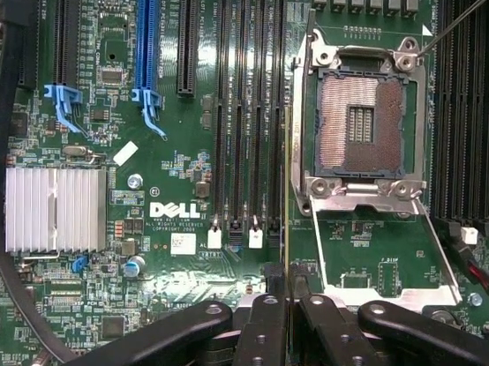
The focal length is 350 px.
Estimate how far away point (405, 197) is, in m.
0.193
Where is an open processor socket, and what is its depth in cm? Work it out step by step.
Position in the image: (359, 125)
Edges: (290, 176), (424, 156)
Size in pixels = √((424 − 290)² + (176 − 156)²) = 135 px
Real size ≈ 7.8 cm
Depth = focal length × real size ÷ size in pixels = 350 × 7.8 ÷ 135 = 20.2 cm
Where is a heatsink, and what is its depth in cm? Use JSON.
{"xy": [54, 209], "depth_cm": 17.2}
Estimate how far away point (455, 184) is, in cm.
19.6
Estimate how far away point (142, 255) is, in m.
0.185
